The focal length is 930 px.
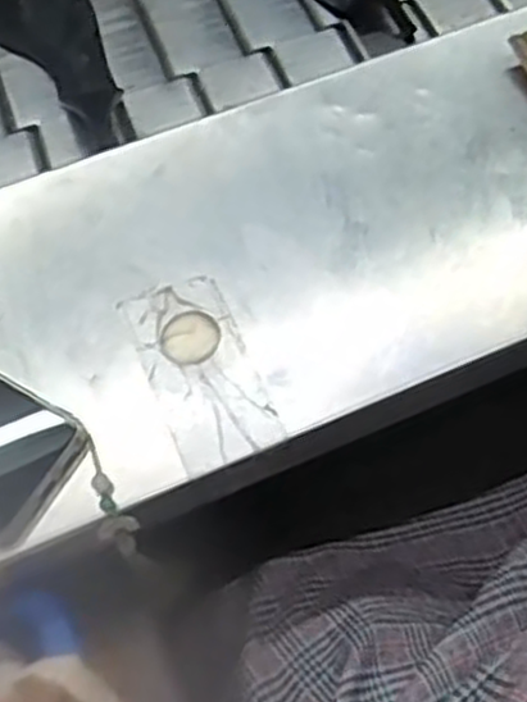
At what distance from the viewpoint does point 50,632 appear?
568mm

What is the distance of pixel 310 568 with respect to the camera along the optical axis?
2.254ft

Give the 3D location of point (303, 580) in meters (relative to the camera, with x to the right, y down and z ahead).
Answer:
(0.029, 0.158, 0.667)

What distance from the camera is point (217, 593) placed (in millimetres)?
681

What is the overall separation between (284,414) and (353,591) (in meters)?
0.161

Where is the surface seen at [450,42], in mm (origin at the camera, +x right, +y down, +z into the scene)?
(140, -230, 665)

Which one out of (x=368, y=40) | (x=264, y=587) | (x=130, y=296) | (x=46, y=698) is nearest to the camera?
(x=46, y=698)

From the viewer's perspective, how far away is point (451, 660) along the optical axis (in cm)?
56.4

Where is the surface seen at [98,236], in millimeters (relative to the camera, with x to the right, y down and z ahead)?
(-108, -76, 618)

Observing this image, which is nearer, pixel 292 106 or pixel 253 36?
pixel 292 106

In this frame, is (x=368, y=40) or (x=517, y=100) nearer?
(x=517, y=100)

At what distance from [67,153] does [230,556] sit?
321 millimetres

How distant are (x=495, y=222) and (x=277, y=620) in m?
0.299

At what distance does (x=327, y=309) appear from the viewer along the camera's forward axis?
579 mm

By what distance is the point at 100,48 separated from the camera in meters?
0.765

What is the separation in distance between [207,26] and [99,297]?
292 millimetres

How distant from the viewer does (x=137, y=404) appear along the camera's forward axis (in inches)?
22.36

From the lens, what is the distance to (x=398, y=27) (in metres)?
0.727

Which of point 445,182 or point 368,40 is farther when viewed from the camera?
point 368,40

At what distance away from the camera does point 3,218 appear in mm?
631

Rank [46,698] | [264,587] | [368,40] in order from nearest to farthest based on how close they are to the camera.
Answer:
[46,698] < [264,587] < [368,40]

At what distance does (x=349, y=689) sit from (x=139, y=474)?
0.177m

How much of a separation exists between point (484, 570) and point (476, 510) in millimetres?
54
